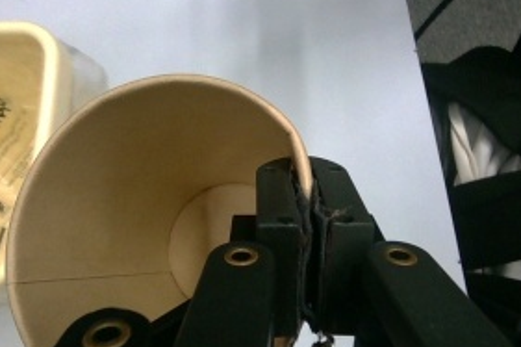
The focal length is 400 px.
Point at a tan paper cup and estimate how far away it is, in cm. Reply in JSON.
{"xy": [138, 188], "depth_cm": 17.2}
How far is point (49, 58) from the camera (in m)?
0.23
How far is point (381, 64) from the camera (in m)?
0.38
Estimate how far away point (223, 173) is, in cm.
19.1
